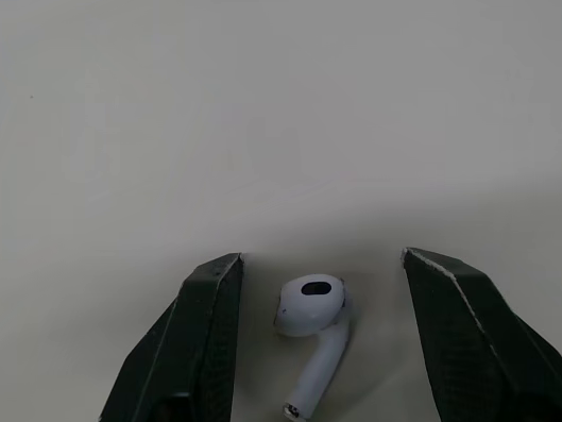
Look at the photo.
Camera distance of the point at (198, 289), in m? 0.076 metres or so.
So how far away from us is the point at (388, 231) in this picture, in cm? The point at (388, 231) sits about 10.6 centimetres away.
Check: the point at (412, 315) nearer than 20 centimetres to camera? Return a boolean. True
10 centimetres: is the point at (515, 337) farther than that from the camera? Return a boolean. False
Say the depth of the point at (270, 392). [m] Maybe 0.093 metres.
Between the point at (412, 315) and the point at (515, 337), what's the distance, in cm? Approximately 3.6 centimetres.
